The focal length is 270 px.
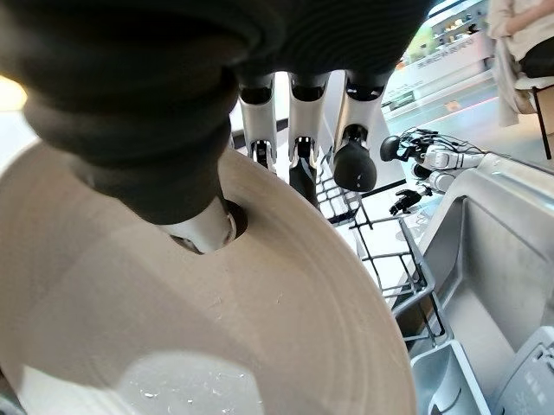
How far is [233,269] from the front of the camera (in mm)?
141

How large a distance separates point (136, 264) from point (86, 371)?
6.7 cm

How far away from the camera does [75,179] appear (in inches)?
5.28

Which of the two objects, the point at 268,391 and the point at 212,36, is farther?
the point at 268,391

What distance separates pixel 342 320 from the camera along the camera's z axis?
0.406 feet

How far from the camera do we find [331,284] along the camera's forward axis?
11.7 cm

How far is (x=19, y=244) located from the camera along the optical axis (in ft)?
0.478

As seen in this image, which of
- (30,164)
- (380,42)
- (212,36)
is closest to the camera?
(212,36)

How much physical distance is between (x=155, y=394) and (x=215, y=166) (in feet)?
0.539

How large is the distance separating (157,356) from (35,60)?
16.0 centimetres

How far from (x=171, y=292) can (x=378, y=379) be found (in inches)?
4.50

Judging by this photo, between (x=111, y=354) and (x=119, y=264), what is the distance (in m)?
0.053

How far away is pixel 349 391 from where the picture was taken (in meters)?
0.141

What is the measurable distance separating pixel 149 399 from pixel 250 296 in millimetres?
100

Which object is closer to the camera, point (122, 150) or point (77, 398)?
point (122, 150)

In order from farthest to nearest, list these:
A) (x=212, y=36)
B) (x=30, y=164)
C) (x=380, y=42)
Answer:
1. (x=30, y=164)
2. (x=380, y=42)
3. (x=212, y=36)

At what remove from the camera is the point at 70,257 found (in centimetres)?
14.6

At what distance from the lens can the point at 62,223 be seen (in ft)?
0.450

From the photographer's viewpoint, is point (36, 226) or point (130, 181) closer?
point (130, 181)

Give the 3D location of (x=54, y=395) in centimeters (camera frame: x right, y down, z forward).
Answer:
(-11.8, 9.8, 15.2)

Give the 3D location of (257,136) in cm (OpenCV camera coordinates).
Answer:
(-0.4, -5.0, 16.1)

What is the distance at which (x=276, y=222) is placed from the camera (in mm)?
108

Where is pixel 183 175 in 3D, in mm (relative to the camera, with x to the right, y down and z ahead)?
(-20, -11, 69)
